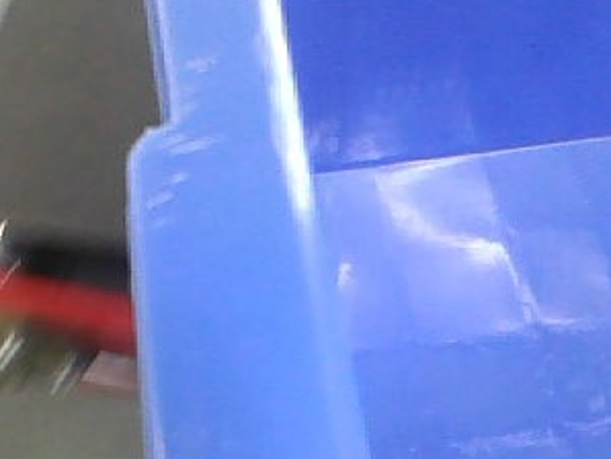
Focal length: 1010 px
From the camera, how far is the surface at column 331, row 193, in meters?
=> About 0.330 meters.
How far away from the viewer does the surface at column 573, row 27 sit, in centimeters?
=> Close to 27.2 centimeters.
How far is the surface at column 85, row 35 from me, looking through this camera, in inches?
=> Its depth is about 25.9 inches.
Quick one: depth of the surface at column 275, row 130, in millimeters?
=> Estimated at 116 millimeters.
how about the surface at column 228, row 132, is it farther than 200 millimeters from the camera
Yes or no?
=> no
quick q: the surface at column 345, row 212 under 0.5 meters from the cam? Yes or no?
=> yes
